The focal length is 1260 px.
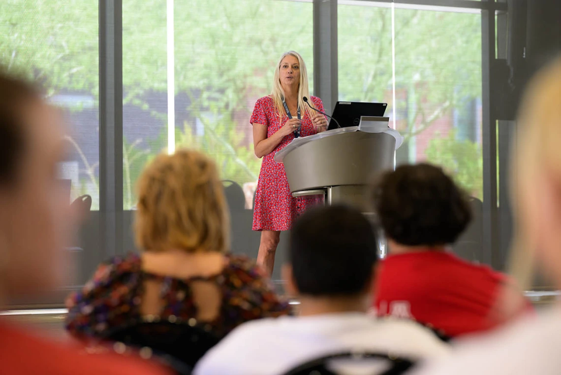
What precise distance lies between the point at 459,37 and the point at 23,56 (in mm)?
4597

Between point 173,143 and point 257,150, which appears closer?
point 257,150

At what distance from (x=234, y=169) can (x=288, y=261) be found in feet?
31.7

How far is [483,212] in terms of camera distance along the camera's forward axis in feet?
42.8

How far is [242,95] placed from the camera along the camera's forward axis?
12.0 metres

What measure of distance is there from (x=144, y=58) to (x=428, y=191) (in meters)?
8.54

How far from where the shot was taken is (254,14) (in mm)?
11992

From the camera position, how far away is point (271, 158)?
8.98 m

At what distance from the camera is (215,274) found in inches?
108

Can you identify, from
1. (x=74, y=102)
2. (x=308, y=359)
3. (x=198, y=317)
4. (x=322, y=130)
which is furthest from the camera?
(x=74, y=102)

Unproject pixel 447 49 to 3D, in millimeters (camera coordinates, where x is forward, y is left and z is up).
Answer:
(12859, -1706, 1407)

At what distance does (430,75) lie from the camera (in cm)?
1278

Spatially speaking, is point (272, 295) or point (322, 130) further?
point (322, 130)

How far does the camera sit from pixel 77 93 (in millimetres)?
11047

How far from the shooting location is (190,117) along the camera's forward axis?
1172 centimetres

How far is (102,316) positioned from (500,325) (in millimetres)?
1564

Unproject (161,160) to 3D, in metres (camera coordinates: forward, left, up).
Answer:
(2.91, 0.28, 0.06)

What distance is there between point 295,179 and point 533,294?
18.8 ft

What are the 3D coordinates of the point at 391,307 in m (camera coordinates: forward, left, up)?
(2.91, -0.26, -0.28)

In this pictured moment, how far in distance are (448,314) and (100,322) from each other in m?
0.77

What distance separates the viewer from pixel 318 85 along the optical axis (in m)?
12.3

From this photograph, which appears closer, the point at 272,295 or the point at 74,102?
the point at 272,295

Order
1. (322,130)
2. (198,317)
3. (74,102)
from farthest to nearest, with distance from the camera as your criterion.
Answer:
1. (74,102)
2. (322,130)
3. (198,317)
